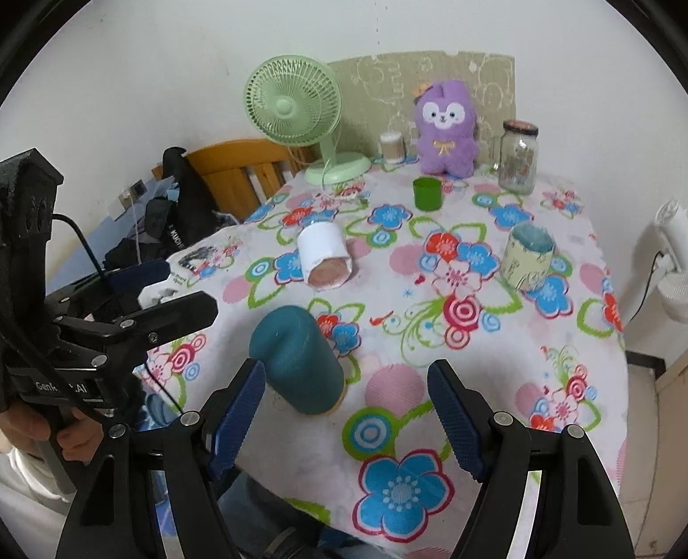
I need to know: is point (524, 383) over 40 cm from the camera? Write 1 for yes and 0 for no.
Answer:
0
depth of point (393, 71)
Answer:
~49.8 cm.
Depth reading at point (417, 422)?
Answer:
~22.3 cm.
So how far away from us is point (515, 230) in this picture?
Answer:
~27.8 cm.
